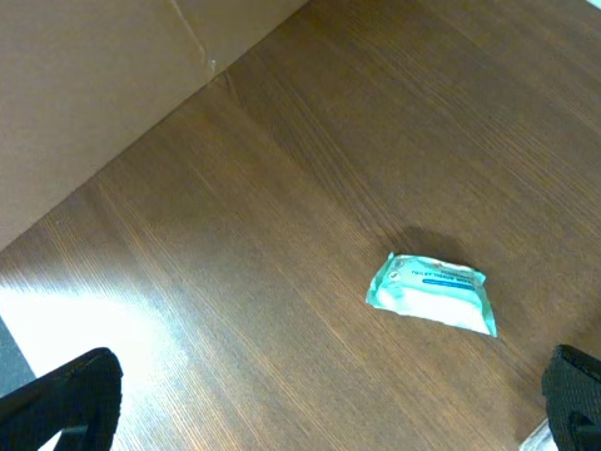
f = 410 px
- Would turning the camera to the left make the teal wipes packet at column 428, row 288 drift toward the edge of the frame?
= yes
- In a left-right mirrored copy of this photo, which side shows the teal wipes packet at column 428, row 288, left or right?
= left
